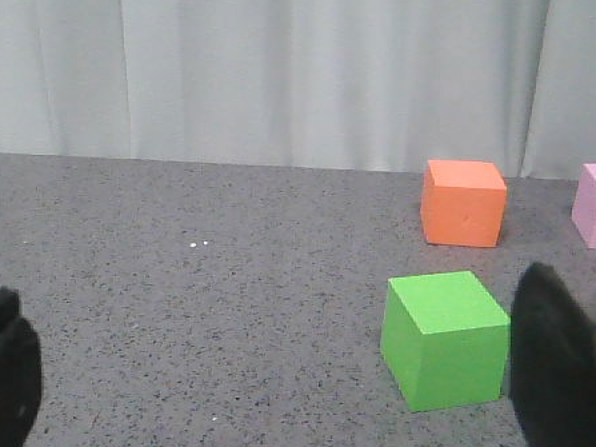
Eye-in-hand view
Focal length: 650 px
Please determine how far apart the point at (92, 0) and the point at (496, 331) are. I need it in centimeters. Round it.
52 centimeters

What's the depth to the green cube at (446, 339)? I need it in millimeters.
397 millimeters

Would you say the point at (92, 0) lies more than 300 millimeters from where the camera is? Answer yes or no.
yes

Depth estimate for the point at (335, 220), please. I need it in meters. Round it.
0.64 meters

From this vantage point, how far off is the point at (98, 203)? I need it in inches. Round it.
26 inches

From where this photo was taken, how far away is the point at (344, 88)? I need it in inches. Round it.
28 inches

